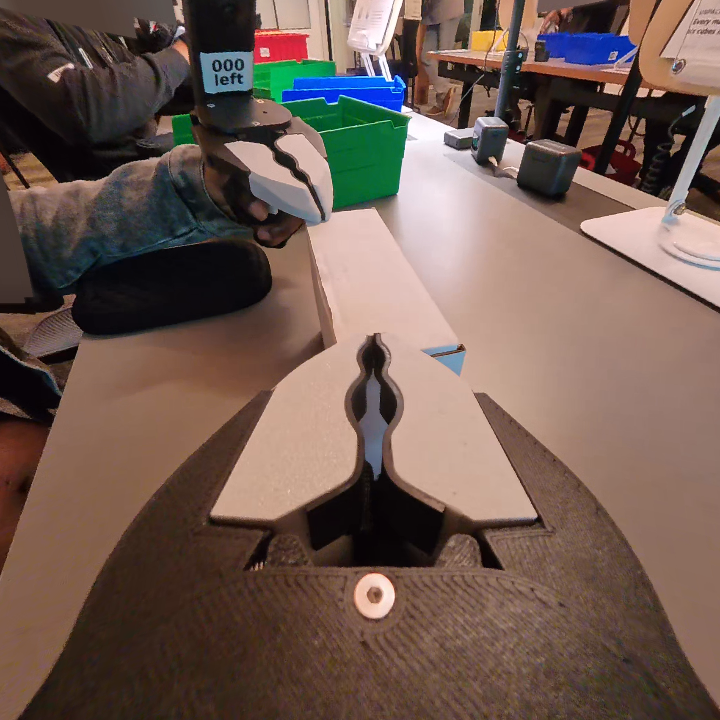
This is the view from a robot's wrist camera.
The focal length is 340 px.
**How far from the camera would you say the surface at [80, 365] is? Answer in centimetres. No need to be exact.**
30cm.

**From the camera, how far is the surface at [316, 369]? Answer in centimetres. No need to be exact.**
11cm.

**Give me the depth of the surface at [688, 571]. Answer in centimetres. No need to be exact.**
17cm.

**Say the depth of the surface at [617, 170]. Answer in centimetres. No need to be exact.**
200cm.

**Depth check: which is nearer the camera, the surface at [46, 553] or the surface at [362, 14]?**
The surface at [46, 553].

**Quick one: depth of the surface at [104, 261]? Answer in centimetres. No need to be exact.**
36cm.

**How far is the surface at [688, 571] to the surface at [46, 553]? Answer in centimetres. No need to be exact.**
34cm.

